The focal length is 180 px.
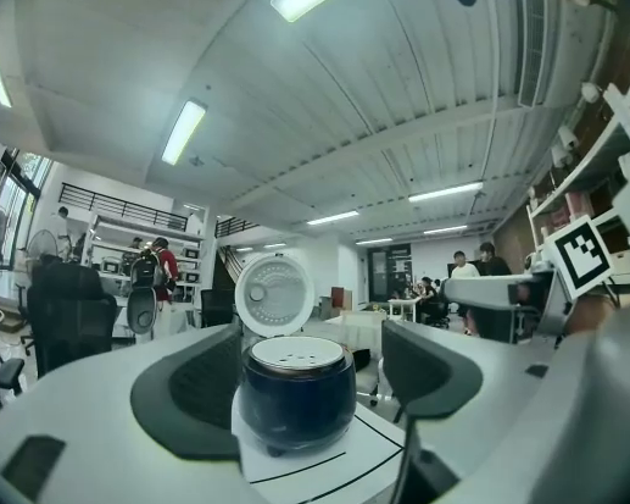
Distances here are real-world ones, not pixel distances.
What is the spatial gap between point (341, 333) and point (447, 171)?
9.895ft

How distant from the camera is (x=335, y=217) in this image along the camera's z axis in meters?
3.722

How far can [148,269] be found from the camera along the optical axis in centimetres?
147.9

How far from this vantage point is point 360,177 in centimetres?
293.5

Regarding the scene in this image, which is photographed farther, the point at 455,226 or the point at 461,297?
the point at 455,226

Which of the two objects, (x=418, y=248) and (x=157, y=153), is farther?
(x=418, y=248)

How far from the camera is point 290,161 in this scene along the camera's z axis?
8.380ft

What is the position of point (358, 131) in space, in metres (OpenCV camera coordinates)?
(0.533, -1.450, 1.914)

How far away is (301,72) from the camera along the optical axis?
46.95 inches

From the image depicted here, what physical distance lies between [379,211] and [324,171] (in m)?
2.225

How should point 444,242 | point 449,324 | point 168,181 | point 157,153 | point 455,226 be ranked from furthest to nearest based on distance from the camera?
point 444,242, point 455,226, point 449,324, point 168,181, point 157,153

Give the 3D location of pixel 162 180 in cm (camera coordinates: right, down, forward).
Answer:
(-289.9, -131.4, 273.0)

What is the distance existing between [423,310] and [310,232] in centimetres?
381.4

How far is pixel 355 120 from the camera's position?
1.752 metres

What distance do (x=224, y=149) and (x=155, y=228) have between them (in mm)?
1699

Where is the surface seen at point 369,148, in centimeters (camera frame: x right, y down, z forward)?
(67.5, -126.3, 199.4)

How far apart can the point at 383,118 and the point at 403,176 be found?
1365mm

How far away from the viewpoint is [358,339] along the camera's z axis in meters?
1.672

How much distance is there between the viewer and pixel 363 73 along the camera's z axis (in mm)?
1182

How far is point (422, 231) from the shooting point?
4.893 m

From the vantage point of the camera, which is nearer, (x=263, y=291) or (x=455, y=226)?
(x=263, y=291)

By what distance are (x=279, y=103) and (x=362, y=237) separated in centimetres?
470.4

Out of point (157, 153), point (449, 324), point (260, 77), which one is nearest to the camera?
point (260, 77)
